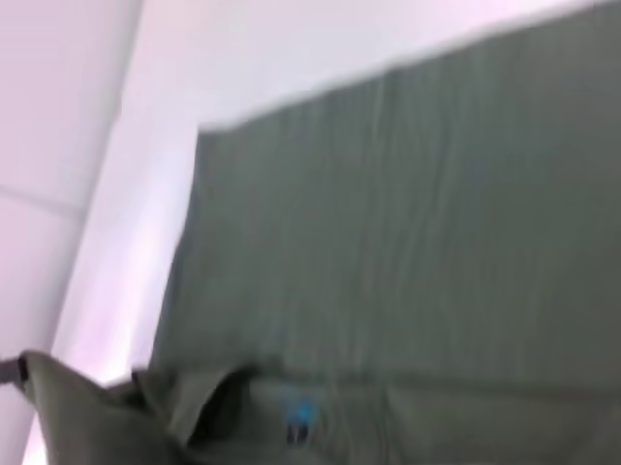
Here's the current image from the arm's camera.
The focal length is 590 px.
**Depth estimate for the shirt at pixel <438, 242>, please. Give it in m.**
roughly 0.360 m

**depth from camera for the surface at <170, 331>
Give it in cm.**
roughly 58.8 cm

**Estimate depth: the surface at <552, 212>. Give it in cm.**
roughly 30.6 cm

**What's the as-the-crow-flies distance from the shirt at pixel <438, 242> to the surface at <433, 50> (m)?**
roughly 0.142 m

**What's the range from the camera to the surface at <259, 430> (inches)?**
roughly 17.2 in

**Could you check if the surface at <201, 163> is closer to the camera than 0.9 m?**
yes

